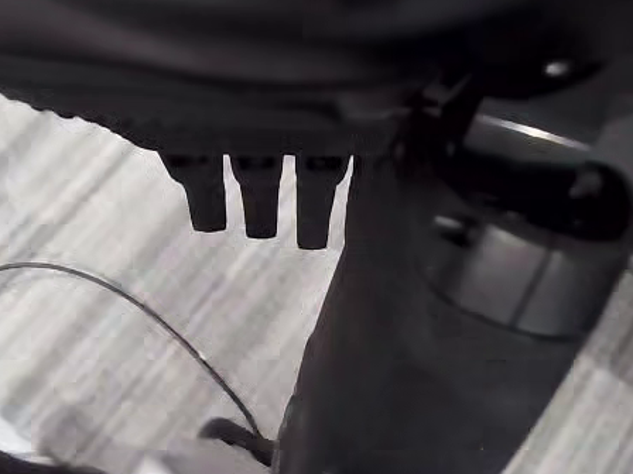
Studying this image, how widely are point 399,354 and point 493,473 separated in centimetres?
4.3

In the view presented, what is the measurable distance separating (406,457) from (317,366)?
32 mm

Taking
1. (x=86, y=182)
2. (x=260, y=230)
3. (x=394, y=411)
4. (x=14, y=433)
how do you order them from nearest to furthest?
(x=394, y=411), (x=260, y=230), (x=14, y=433), (x=86, y=182)

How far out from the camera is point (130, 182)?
0.661 meters

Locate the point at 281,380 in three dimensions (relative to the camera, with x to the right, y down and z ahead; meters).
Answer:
(-0.050, 0.208, 0.605)

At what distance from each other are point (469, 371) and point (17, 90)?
9.0 cm

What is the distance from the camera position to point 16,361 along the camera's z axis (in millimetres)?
584

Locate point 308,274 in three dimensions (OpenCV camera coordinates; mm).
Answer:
(-12, 58, 644)

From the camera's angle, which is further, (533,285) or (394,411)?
(394,411)

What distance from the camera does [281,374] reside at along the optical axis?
0.607m

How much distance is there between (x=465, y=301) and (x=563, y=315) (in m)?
0.014

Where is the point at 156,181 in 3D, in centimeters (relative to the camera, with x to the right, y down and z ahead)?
(-24.8, -8.4, 66.4)

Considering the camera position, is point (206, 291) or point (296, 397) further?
point (206, 291)

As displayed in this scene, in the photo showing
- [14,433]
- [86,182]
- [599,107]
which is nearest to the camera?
[599,107]

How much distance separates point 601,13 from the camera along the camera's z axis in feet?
0.164

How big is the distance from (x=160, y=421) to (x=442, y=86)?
63.6 cm

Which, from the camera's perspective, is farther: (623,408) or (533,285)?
(623,408)

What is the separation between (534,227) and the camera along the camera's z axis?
0.193 ft

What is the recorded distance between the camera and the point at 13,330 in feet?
1.951

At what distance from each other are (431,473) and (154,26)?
10.9 cm

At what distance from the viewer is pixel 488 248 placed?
6.1 cm

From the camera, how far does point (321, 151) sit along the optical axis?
0.069 meters

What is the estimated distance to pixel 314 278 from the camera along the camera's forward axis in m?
0.643
